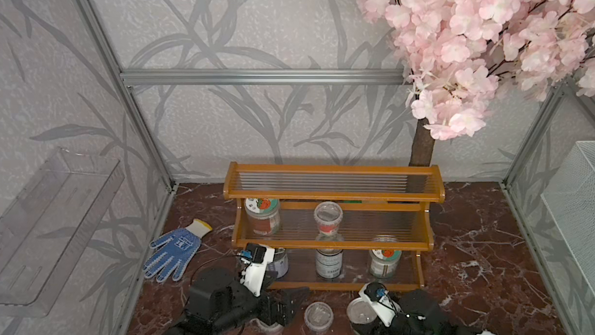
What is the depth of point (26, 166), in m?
0.693
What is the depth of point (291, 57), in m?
0.946
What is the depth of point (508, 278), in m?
0.994
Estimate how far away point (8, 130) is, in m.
0.649
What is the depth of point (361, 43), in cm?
92.3
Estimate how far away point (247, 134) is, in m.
1.133
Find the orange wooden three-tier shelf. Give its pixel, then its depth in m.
(328, 227), 0.873 m
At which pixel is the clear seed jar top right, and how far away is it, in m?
(319, 316), 0.865 m
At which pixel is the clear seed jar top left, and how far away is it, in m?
(258, 332), 0.898 m
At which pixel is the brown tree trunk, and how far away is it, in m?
(422, 148), 0.903 m
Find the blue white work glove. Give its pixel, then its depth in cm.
(174, 250), 105.5 cm
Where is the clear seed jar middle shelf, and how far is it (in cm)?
(328, 214), 86.8 cm
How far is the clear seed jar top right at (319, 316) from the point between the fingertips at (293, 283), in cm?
16.8
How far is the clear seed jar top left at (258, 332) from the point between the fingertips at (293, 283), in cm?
23.9
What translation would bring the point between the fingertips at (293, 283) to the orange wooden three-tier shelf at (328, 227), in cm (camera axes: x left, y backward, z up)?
-7.6, -12.8, 11.0
